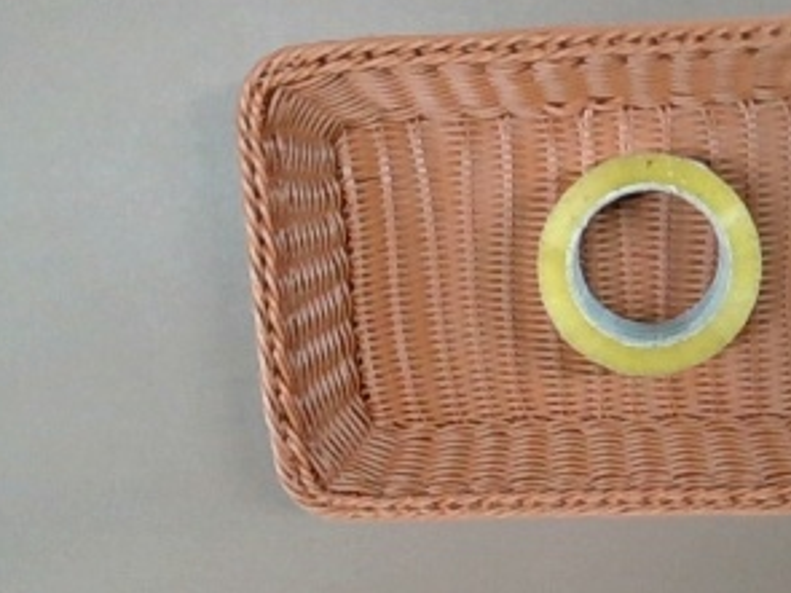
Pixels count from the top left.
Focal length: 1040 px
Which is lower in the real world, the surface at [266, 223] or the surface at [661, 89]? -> the surface at [661, 89]
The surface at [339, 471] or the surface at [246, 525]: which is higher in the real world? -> the surface at [339, 471]
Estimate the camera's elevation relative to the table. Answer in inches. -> 22.7 inches
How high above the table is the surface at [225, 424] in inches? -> 0.0 inches
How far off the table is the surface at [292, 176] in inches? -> 1.4 inches
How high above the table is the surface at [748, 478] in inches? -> 1.8 inches
